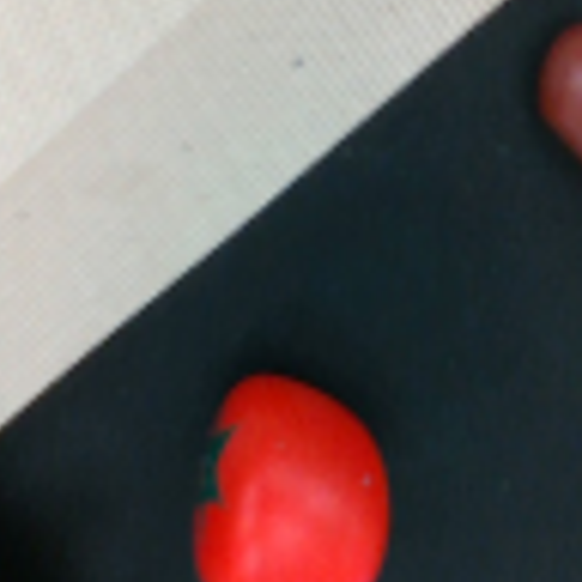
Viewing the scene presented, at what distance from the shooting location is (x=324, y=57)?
7.59 inches

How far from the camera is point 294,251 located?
21.5 centimetres

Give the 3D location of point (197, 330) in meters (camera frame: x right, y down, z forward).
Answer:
(-0.029, 0.009, 0.226)

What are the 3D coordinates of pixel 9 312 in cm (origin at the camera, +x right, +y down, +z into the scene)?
(-8.5, 0.5, 22.6)

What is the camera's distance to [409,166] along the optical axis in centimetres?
20.3

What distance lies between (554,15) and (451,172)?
38 millimetres

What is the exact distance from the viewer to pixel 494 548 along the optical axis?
0.835ft

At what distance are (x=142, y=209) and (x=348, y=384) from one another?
0.245 feet

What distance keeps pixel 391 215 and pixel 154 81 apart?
69 mm

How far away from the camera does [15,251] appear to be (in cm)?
21.8

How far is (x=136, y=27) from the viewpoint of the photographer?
19.2cm

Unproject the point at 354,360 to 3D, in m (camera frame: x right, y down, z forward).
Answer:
(0.020, 0.016, 0.228)

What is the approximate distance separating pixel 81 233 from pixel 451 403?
11.9 cm

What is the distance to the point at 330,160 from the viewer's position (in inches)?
8.03

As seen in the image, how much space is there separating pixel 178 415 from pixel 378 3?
0.376 feet

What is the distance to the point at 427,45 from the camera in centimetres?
19.1

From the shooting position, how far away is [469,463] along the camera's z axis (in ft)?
0.790

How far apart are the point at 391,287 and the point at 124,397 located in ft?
0.293
